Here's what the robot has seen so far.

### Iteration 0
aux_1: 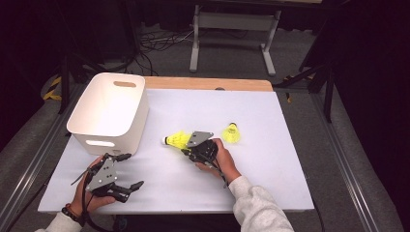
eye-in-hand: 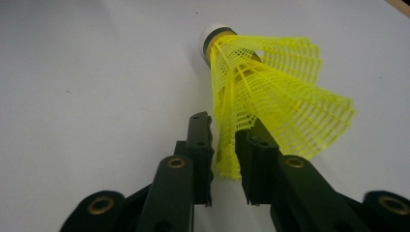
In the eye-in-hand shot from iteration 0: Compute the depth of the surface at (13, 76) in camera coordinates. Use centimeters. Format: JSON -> {"answer_cm": 12.8}

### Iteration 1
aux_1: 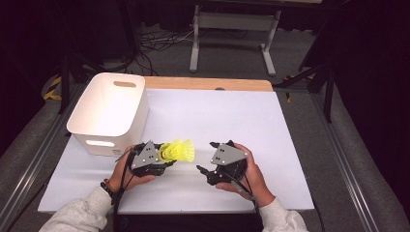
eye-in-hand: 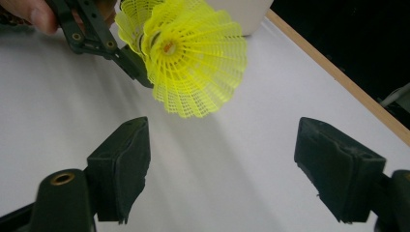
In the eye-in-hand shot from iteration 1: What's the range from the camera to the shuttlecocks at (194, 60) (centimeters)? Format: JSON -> {"answer_cm": 16.5}
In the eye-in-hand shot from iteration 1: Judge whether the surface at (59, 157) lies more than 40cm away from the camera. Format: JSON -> {"answer": false}
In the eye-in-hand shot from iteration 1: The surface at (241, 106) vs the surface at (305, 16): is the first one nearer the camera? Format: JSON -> {"answer": true}
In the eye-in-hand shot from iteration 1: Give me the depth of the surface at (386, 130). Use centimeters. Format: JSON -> {"answer_cm": 34.9}
